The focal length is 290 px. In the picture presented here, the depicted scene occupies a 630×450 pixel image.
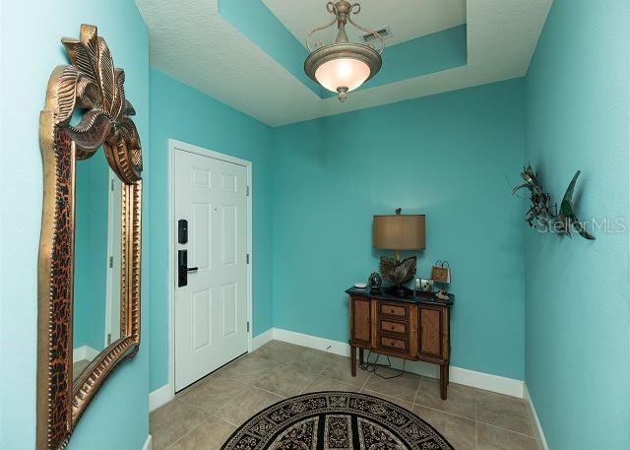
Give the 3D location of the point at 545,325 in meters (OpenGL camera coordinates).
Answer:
(1.38, -0.60, -1.76)

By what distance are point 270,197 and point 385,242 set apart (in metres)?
1.62

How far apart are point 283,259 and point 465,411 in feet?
7.37

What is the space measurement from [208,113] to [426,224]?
7.44 ft

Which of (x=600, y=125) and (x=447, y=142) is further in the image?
(x=447, y=142)

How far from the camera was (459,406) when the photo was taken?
7.40 feet

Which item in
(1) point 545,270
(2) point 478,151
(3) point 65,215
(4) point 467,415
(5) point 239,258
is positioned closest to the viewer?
(3) point 65,215

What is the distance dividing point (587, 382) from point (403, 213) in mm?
1854

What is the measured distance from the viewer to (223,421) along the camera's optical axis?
2062 mm

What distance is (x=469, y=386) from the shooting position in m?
2.54

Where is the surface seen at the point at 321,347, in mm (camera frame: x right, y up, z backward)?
(71, -1349, -3256)

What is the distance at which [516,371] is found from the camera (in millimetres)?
2404

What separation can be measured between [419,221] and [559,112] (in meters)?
1.18

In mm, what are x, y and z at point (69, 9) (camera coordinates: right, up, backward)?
(-845, 742, -1014)

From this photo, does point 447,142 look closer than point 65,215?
No

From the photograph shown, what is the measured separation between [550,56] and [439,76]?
844 millimetres

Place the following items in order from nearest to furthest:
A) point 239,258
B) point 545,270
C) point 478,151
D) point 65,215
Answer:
1. point 65,215
2. point 545,270
3. point 478,151
4. point 239,258

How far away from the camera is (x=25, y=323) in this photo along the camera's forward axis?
2.66 ft

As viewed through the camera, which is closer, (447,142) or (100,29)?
(100,29)

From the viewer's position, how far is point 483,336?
2.52 m

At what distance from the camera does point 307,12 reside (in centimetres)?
214

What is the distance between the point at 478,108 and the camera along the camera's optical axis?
2551 mm

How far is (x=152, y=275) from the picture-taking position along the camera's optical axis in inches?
88.5
